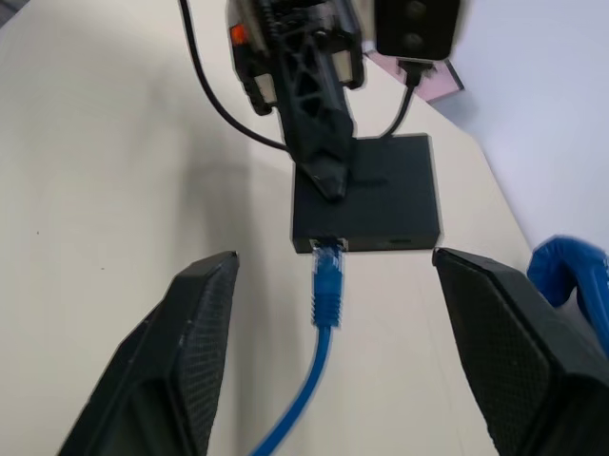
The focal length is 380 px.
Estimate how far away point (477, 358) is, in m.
0.08
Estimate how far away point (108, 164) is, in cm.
23.7
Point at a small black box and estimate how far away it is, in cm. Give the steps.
Location: (387, 211)
Edges: (362, 140), (367, 251)
Span in the image = √((367 - 362)² + (251 - 140)²) = 111 px
Physical span ≈ 4.4 cm
Depth = focal length · physical span / span in the image = 380 · 4.4 / 111 = 15.1 cm
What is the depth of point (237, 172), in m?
0.30
